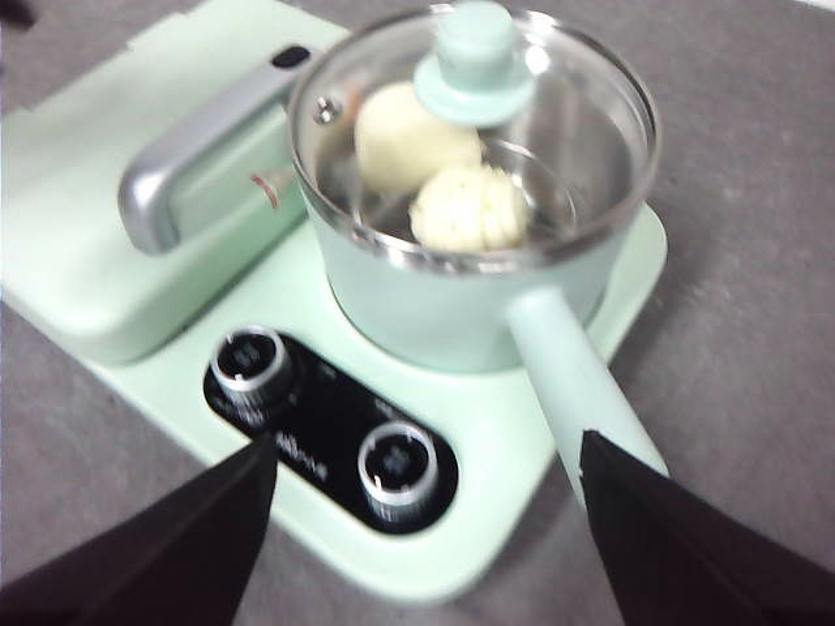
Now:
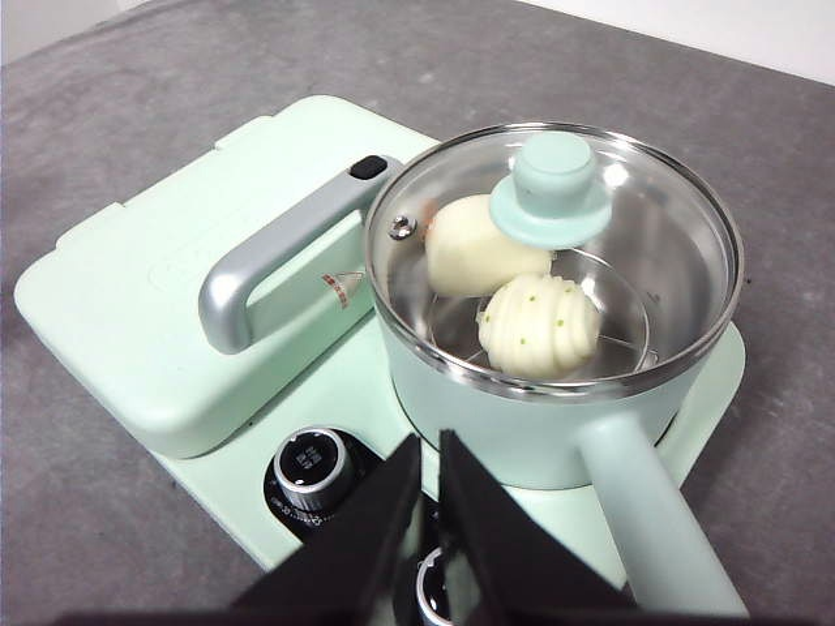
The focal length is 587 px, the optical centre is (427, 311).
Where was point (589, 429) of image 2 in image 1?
[516, 305]
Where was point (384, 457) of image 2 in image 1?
[323, 353]
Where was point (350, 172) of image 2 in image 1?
[271, 62]
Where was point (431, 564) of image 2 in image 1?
[372, 443]
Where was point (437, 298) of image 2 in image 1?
[373, 195]
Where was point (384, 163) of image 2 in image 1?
[307, 54]
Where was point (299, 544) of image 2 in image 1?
[246, 439]
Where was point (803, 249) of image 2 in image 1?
[724, 148]
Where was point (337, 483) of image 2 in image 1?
[277, 379]
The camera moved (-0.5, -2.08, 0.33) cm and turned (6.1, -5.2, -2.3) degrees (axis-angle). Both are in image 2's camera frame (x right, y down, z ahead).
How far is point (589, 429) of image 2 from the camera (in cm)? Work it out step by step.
Match in image 1: (516, 305)
Lens distortion: small
Without the rotation = (516, 305) rotated by (-6.1, 5.2, 2.3) degrees = (571, 373)
Shift in y = 373 − 429 = -56 px
Pixels from centre = 373 − 311 = 62 px
Depth = (focal length × move down − pixels from centre × move ahead) / shift = (587 × (-2.08) − 62 × 0.33) / (-56) = (-1220.96 − 20.46) / (-56) = -1241.42 / (-56) = 22.2 cm
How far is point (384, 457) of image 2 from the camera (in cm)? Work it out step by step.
Match in image 1: (323, 353)
Lens distortion: small
Without the rotation = (323, 353) rotated by (-6.1, 5.2, 2.3) degrees = (373, 412)
Shift in y = 412 − 457 = -45 px
Pixels from centre = 412 − 311 = 101 px
Depth = (focal length × move down − pixels from centre × move ahead) / shift = (587 × (-2.08) − 101 × 0.33) / (-45) = (-1220.96 − 33.33) / (-45) = -1254.29 / (-45) = 27.9 cm
